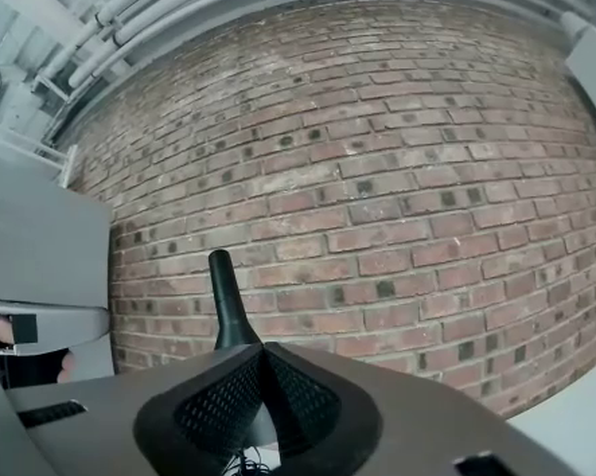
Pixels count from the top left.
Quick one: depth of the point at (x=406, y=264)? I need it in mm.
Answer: 426 millimeters.
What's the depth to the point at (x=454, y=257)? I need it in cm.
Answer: 41.1 centimeters.
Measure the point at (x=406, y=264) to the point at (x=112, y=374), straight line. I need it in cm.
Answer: 88.5 centimeters.
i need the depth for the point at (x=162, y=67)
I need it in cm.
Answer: 73.4 centimeters.
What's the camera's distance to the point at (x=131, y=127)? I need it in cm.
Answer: 67.2 centimeters.
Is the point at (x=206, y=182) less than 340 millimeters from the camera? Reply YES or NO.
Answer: NO.
